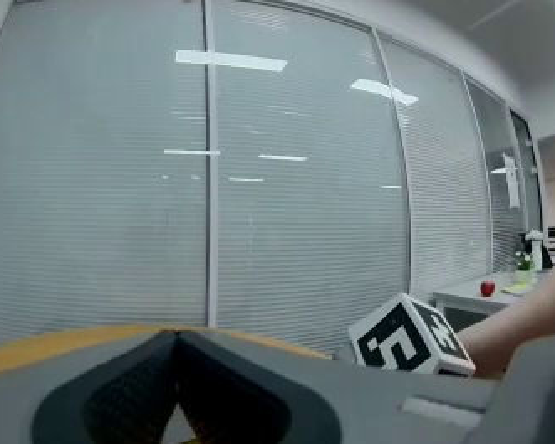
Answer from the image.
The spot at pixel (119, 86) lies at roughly 85cm from the camera.
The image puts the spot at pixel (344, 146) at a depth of 131cm.
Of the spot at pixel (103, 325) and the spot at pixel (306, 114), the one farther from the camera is the spot at pixel (306, 114).
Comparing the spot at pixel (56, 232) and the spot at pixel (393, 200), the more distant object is the spot at pixel (393, 200).
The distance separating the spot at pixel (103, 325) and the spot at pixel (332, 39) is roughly 191cm.
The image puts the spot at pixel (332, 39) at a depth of 138cm.
